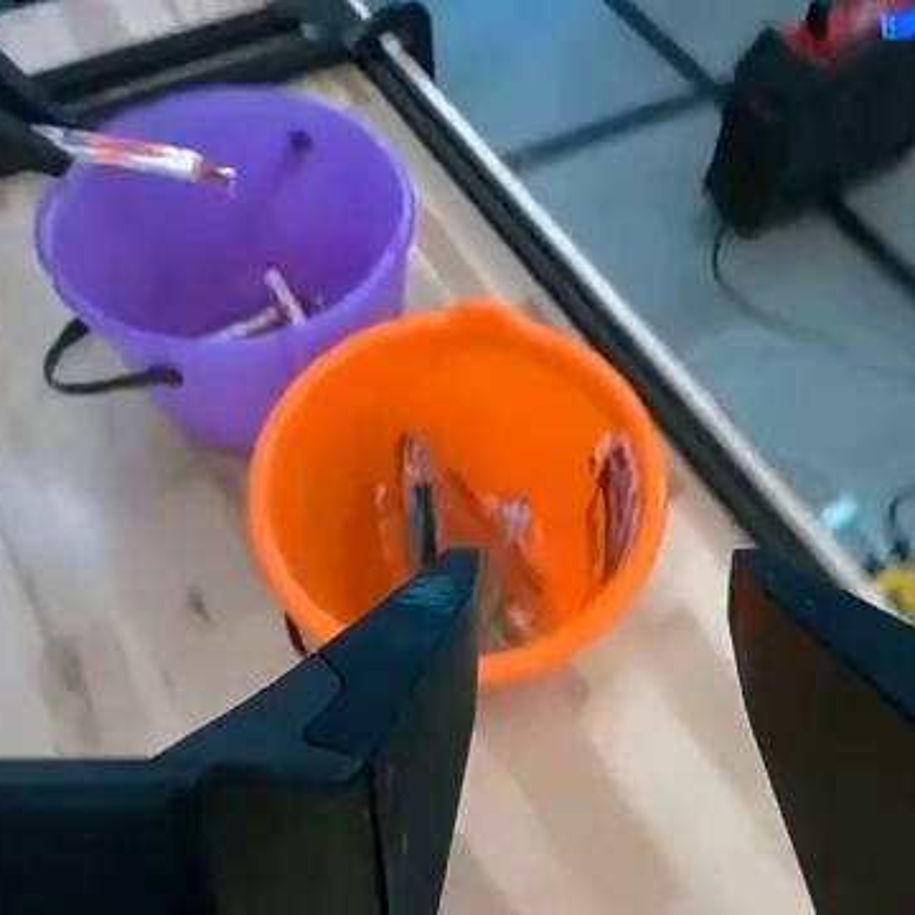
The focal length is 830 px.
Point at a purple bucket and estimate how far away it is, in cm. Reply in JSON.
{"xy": [158, 250], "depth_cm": 47.3}
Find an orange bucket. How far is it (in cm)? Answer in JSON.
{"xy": [463, 377], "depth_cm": 39.3}
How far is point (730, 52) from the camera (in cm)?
209.3
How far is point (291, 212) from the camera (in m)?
0.495
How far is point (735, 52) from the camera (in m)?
2.094
